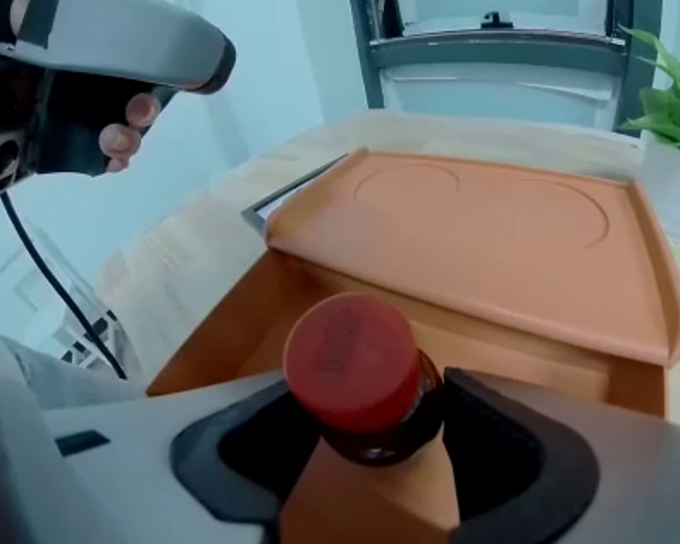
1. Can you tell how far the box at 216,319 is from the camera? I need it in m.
0.167 metres
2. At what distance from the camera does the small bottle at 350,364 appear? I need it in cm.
7.0 centimetres
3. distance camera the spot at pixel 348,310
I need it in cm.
7.8 centimetres
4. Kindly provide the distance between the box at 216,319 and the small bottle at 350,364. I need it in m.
0.128 metres
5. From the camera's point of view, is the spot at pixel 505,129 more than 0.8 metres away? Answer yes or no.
no
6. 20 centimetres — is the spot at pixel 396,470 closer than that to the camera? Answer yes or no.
yes
